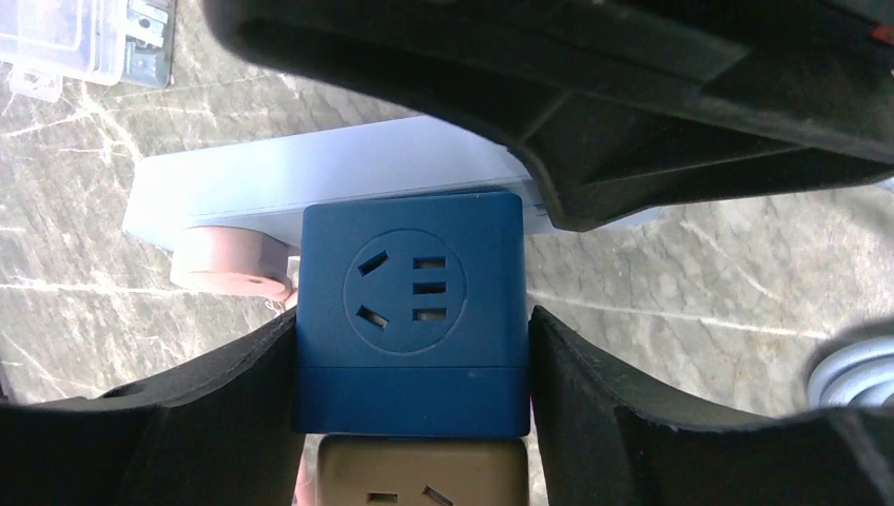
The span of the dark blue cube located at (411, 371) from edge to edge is 2.2 inches.
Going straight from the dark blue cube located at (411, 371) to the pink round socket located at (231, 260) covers 2.8 inches.
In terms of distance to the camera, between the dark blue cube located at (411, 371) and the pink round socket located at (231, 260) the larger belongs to the pink round socket.
